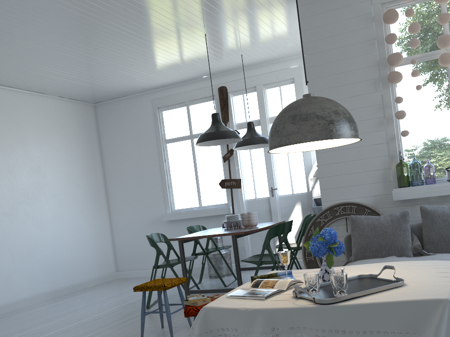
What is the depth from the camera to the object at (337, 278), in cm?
274.8
